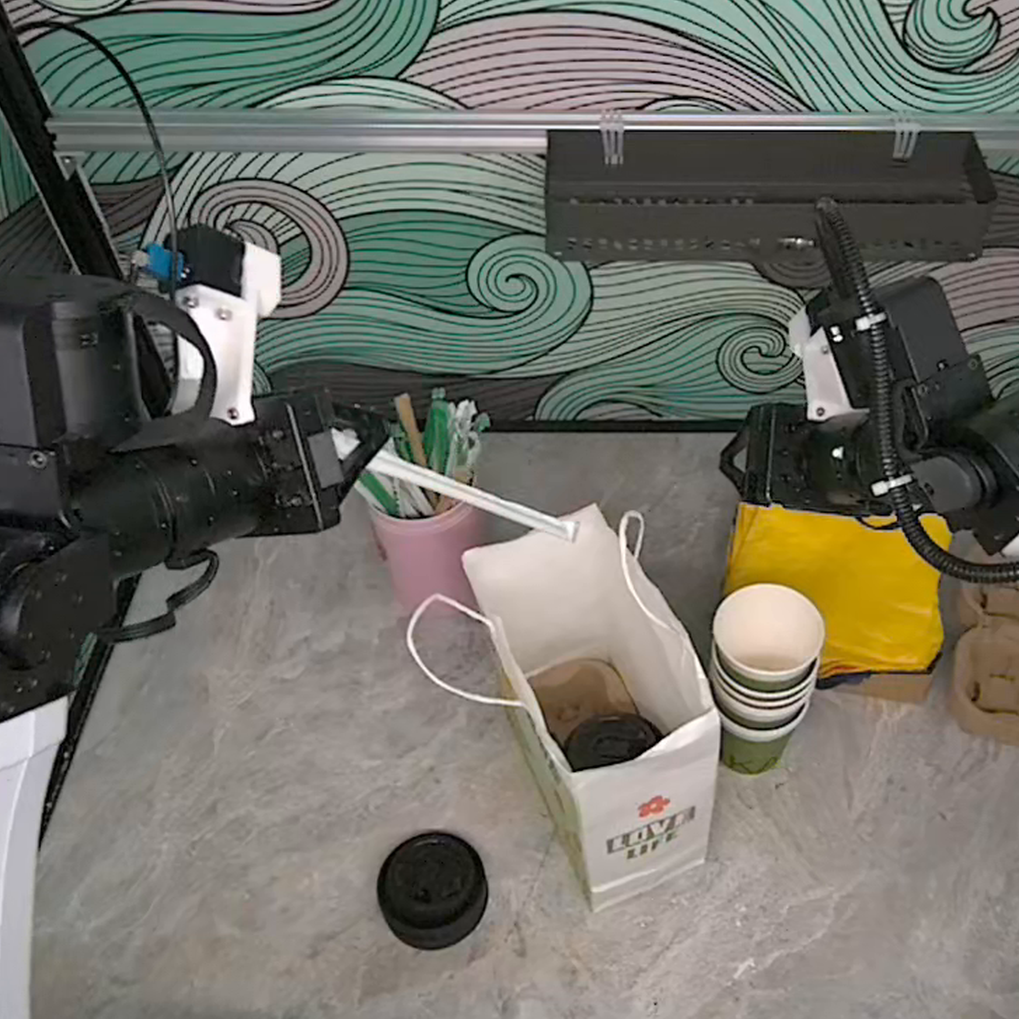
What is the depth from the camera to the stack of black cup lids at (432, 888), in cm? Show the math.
True size ≈ 9.2 cm
Edge pixels: (380, 867), (483, 908)
Apparent size = √((483 − 380)² + (908 − 867)²) = 111 px
Focal length ≈ 1020 px
Distance from the camera = focal length × true size ÷ apparent size = 1020 × 9.2 ÷ 111 = 84.5 cm
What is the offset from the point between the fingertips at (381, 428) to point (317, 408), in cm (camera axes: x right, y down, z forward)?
-0.8, -0.1, -9.8
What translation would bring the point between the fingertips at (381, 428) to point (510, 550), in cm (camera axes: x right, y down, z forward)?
4.9, 7.7, 23.2
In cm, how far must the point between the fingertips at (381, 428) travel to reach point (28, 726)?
25.5
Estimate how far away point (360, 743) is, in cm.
96.8
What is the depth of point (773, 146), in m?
0.959
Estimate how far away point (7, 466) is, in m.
0.370
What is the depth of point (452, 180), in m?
1.021
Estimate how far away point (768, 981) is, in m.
0.829
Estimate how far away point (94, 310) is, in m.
0.380
